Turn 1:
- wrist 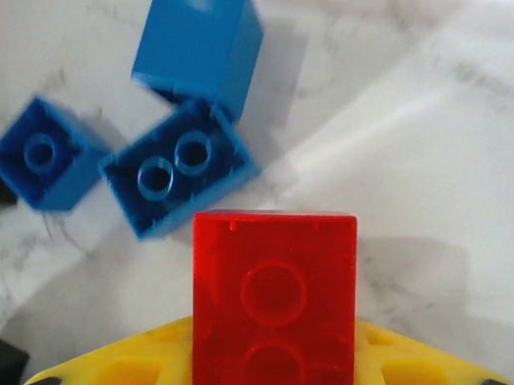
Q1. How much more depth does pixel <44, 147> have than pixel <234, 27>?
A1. 24 mm.

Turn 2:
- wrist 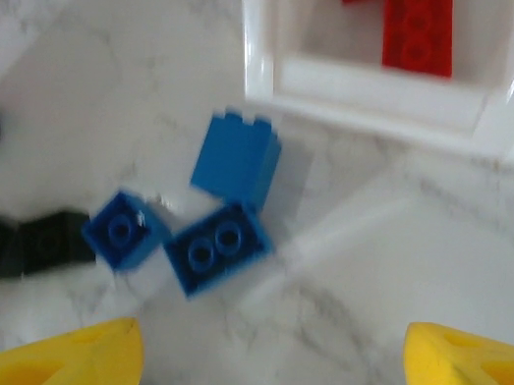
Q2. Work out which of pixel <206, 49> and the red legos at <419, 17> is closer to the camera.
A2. The red legos at <419, 17>.

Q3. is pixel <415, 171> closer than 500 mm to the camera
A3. Yes.

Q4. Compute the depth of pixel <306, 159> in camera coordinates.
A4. 210 mm.

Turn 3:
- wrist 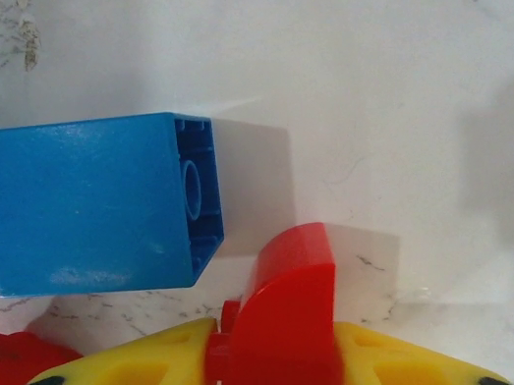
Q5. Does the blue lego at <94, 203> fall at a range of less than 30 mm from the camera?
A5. No.

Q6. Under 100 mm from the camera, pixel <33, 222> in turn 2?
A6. No.

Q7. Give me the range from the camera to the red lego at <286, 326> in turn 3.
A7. 72 mm.

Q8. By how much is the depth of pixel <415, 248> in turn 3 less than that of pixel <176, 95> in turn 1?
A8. 40 mm.

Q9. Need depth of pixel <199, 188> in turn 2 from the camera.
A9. 188 mm.

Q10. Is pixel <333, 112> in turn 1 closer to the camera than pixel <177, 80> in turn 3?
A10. No.

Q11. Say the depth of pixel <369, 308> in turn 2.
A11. 189 mm.

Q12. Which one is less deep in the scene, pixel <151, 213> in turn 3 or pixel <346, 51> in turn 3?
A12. Pixel <151, 213> in turn 3.

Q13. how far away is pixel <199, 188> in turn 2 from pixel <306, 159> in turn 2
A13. 61 mm.

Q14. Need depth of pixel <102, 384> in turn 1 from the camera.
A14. 64 mm.

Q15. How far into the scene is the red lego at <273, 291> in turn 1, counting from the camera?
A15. 71 mm.

